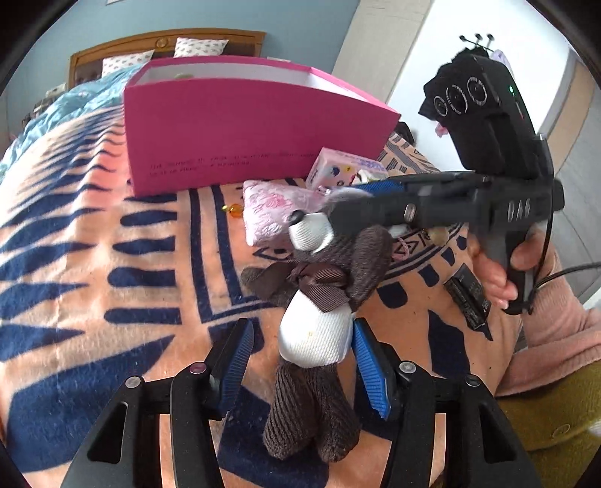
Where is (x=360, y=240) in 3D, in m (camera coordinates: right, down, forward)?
(0.029, -0.002, 0.109)

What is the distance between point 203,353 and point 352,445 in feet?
0.314

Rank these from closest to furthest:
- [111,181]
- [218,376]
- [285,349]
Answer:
[218,376] → [285,349] → [111,181]

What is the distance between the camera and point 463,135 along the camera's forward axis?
13.3cm

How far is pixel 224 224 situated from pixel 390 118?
230 millimetres

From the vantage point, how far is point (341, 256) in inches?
4.37

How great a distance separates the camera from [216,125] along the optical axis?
164 millimetres

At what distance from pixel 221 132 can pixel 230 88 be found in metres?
0.041

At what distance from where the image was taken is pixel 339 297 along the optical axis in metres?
0.104

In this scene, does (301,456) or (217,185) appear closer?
(301,456)

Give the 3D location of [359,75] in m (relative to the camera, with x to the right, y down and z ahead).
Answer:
(0.551, -1.635, 1.745)

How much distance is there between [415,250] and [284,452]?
22.8 centimetres

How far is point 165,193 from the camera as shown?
0.609 feet

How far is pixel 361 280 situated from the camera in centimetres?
10.4

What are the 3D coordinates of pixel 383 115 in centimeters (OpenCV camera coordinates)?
(9.7, -15.5, 23.2)

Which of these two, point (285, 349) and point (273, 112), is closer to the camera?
point (285, 349)

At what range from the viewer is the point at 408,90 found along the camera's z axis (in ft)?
4.610

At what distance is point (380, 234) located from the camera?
0.349 feet

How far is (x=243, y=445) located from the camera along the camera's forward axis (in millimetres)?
82

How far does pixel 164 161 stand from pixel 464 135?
24.4cm

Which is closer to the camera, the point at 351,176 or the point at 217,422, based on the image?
the point at 217,422

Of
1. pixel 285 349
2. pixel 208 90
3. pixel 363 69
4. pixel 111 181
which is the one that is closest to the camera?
pixel 285 349

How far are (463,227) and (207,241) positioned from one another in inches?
15.04
